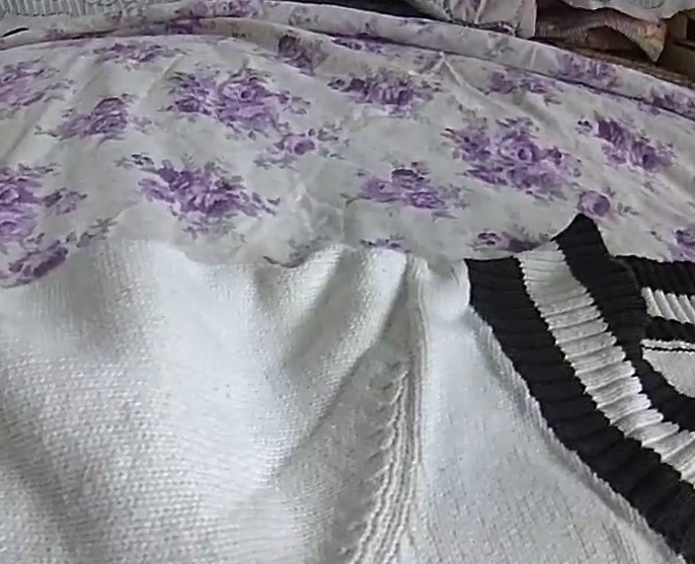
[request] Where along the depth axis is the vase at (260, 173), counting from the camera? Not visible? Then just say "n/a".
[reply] n/a
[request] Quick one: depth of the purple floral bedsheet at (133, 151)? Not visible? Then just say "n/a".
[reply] 272 mm
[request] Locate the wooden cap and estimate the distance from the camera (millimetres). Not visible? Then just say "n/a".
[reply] n/a
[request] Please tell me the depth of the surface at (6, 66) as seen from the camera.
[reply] 367 mm
